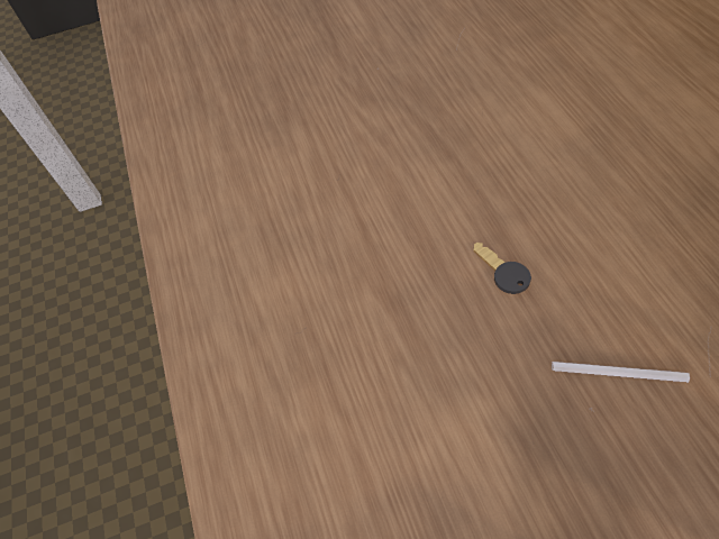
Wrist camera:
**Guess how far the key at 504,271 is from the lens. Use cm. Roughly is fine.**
39 cm

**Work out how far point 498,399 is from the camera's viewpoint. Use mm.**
344 mm

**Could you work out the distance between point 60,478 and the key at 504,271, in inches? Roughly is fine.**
49 in

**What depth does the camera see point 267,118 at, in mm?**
501 mm

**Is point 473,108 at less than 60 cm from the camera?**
yep

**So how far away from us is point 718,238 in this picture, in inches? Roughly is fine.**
15 in

